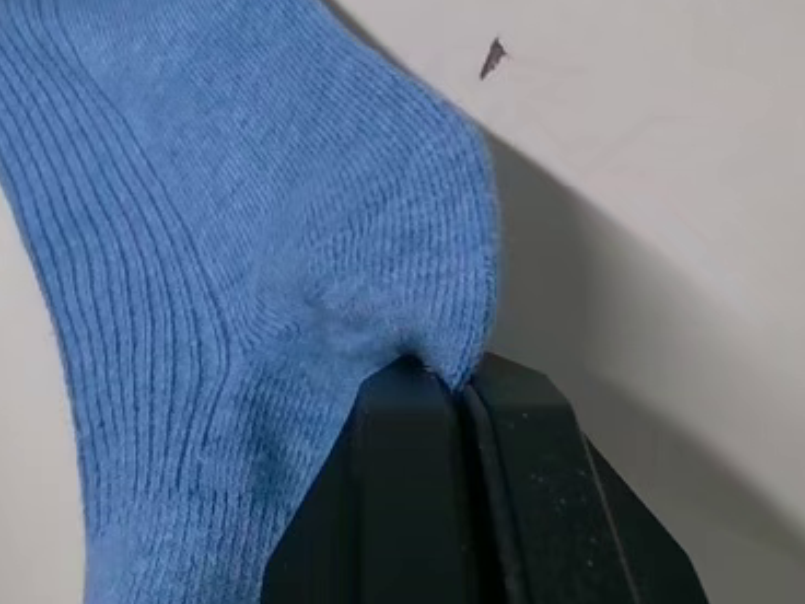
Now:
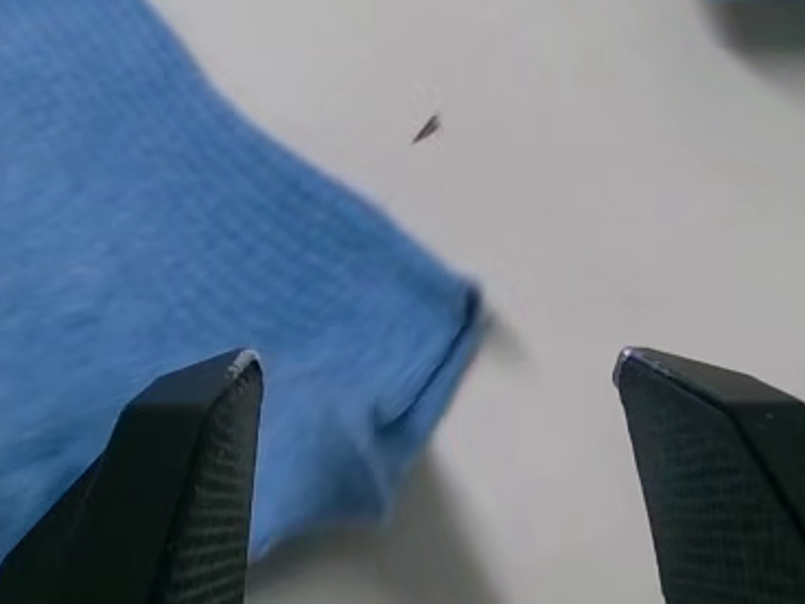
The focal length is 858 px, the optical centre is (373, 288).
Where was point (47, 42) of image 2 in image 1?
[56, 101]
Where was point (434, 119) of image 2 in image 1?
[498, 39]
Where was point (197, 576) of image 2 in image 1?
on the gripper
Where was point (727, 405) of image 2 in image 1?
on the gripper
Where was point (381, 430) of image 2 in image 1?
moved
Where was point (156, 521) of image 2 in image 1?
on the gripper
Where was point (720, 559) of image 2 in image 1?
on the gripper
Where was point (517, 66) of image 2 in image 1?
out of view
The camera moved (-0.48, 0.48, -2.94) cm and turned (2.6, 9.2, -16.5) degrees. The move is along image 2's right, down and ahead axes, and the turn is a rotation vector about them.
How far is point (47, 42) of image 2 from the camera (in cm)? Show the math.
Same point in image 1: (56, 101)
Lens distortion: small
Without the rotation = (56, 101) rotated by (-2.6, -9.2, 16.5) degrees = (-38, 22)
Parallax in x = -38 - 47 = -85 px
Pixels from centre = -38 - 373 = -411 px
Depth = (focal length * move right - pixels from centre * move ahead) / parallax = (858 * (-0.48) - (-411) * (-2.94)) / (-85) = (-411.84 - 1208.34) / (-85) = -1620.18 / (-85) = 19.1 cm
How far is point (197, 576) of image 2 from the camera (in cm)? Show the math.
Same point in image 1: it moves with the camera, so can't triangulate
Depth ~ 7.0 cm
